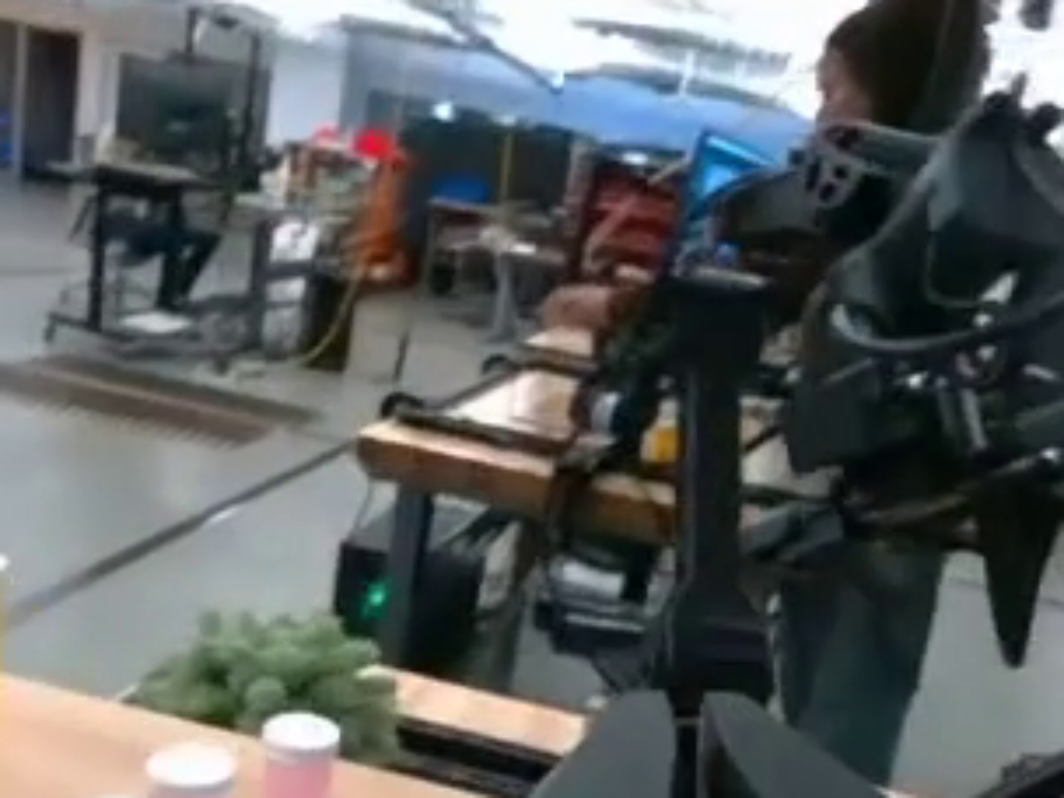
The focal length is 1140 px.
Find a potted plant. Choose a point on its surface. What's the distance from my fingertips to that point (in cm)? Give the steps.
Where the fingertips would meet: pixel (703, 750), depth ≈ 11.0 cm
Potted plant: pixel (267, 666), depth ≈ 62.2 cm
Ahead = object depth - fingertip depth = 62.2 - 11.0 = 51.2 cm
Right of the fingertips ≈ -19.2 cm
Down from the fingertips ≈ 4.4 cm
Distance = √(ahead² + right² + down²) = √(51.2² + (-19.2)² + 4.4²) = 54.9 cm
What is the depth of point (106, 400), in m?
4.662
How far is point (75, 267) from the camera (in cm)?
560.6
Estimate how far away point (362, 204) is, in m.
5.366
